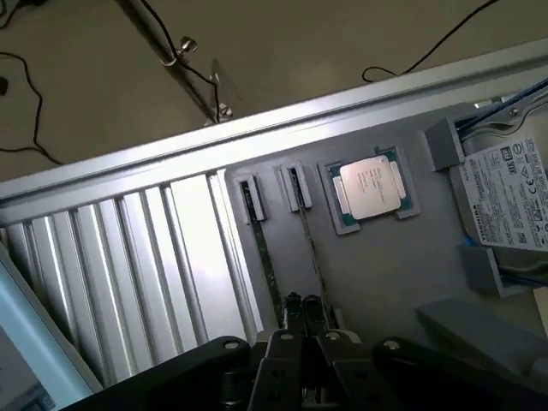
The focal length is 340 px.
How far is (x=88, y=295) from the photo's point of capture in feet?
0.88

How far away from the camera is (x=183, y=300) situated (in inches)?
10.50

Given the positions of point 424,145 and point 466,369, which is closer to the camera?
point 466,369

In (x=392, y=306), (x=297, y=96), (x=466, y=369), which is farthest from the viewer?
(x=297, y=96)

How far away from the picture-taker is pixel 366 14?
1.16 meters

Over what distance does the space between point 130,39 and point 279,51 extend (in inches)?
20.66

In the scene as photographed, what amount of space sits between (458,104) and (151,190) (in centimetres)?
25.6

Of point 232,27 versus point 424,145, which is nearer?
point 424,145

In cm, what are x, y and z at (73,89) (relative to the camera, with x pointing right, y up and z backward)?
(-70.0, 42.0, -116.7)

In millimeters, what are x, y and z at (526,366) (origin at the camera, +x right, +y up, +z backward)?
(106, -65, -139)

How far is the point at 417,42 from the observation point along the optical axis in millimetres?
1152

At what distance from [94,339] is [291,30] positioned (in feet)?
3.83

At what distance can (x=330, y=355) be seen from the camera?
9.3 cm

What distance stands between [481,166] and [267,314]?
0.590 ft

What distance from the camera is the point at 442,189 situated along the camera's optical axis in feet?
0.85

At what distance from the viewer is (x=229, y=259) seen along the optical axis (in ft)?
0.89

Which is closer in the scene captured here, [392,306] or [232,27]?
[392,306]

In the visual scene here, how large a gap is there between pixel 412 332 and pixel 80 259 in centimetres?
26.8

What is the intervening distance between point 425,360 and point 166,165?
9.33 inches

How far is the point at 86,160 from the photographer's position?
0.893 ft

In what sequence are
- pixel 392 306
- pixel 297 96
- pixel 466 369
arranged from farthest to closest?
pixel 297 96, pixel 392 306, pixel 466 369

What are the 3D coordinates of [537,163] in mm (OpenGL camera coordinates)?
(131, 23, -166)

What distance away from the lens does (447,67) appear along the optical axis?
26.8 centimetres
